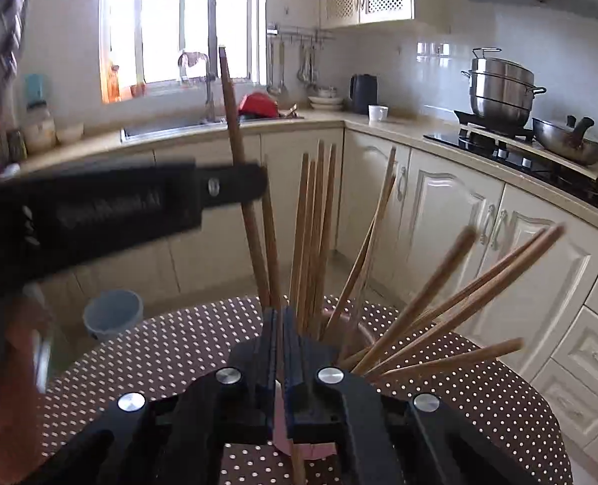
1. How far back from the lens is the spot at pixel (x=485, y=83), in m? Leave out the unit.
0.894
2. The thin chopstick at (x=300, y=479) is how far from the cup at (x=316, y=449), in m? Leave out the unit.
0.031
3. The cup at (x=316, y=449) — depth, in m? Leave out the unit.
0.207
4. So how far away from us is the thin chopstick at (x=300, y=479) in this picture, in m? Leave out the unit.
0.195
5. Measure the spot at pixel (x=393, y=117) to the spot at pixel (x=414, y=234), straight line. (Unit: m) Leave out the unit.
0.767
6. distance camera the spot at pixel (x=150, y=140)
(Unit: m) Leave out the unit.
0.963
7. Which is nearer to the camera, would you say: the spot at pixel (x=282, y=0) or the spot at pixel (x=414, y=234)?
spot at pixel (x=414, y=234)
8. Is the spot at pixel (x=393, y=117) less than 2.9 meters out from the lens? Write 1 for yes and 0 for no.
1
